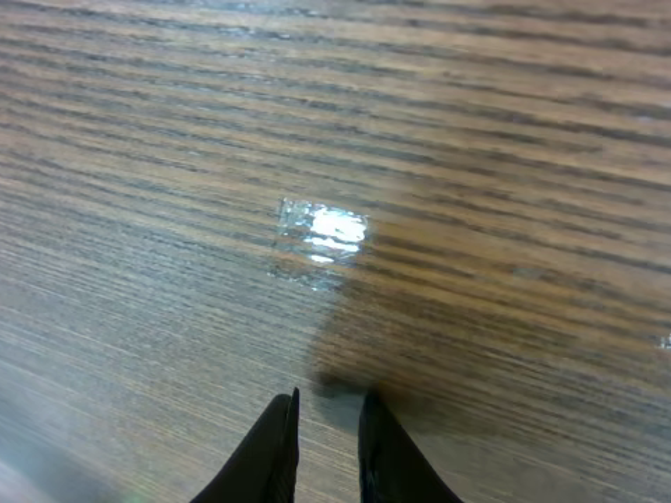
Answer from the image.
In this photo, of the point at (210, 118) and the point at (46, 447), the more distant one is the point at (46, 447).
The camera sees the point at (352, 445) at a depth of 11 centimeters.
The z-distance from the camera to the point at (469, 319) is 7 centimeters.
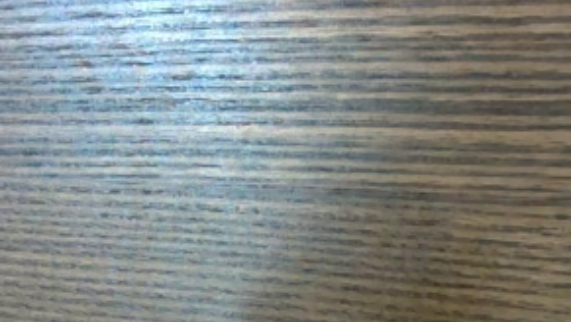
The camera sees the point at (16, 244) at a depth of 12 centimeters.
The z-distance from the camera to the point at (391, 32) is 9 centimeters.
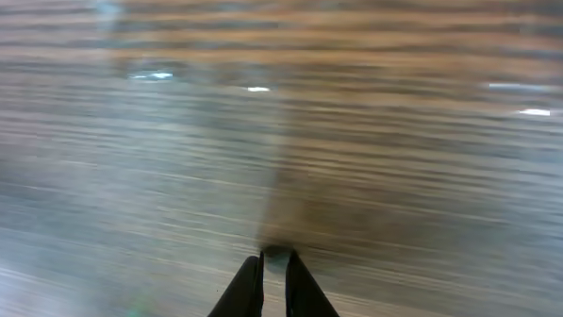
The camera sees the point at (101, 284) at a depth of 16 centimeters.
The z-distance from the camera to the point at (11, 267) is 17 centimeters.
